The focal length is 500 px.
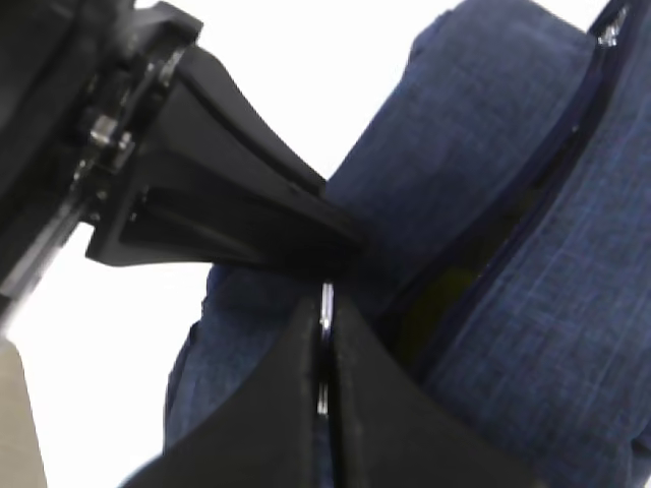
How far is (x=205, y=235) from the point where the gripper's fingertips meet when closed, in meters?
0.047

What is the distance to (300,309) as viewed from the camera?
10.8cm

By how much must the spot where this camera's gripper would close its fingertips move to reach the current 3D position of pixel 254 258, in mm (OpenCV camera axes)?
(-20, -16, 23)

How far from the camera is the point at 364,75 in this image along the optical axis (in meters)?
0.423

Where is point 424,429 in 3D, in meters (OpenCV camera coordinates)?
(0.013, 0.028, 0.068)

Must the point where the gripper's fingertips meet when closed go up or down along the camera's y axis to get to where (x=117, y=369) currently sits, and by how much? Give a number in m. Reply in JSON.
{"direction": "down", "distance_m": 0.072}

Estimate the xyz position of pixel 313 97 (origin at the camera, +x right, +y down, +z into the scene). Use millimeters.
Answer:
(-12, -109, 424)

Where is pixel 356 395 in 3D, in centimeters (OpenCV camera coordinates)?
(0.4, 2.6, 7.7)

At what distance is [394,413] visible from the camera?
7.2cm

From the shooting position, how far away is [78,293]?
0.380 metres

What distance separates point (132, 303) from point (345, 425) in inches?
12.93

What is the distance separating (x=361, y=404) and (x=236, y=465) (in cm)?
2.2

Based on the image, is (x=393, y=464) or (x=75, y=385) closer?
(x=393, y=464)

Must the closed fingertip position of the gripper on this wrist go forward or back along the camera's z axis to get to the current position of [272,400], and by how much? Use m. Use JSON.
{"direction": "back", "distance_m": 0.046}

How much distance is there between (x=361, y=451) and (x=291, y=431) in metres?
0.010

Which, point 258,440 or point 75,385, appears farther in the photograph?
point 75,385

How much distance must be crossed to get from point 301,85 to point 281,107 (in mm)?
27

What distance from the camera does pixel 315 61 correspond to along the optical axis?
44.6cm

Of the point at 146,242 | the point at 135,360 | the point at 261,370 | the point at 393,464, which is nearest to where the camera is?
the point at 393,464

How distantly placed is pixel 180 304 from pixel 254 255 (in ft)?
0.757

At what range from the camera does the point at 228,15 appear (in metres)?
0.511

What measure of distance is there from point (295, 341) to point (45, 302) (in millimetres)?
359

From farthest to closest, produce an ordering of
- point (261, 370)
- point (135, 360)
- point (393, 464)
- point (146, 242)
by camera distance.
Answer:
point (135, 360), point (146, 242), point (261, 370), point (393, 464)

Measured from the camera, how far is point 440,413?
7.3cm

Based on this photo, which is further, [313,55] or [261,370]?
[313,55]

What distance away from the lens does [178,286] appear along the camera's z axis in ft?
1.186

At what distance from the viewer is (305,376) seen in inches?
3.27
